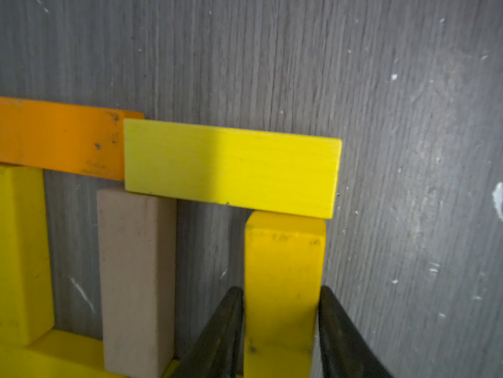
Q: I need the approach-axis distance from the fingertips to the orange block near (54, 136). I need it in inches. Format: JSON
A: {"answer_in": 1.2}
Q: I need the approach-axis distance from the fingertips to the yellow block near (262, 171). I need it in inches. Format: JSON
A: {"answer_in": 0.5}
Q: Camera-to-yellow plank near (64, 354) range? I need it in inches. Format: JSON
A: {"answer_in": 4.4}
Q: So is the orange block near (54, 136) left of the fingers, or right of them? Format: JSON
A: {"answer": "left"}
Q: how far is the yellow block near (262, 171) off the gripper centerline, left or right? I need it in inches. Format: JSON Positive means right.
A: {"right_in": -0.2}
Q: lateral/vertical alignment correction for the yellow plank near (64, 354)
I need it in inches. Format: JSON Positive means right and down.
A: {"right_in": -4.4, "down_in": 1.6}
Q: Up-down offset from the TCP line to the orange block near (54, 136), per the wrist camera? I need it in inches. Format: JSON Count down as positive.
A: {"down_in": -2.4}
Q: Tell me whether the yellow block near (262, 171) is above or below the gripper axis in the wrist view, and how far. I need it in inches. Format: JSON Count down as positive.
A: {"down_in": -2.1}
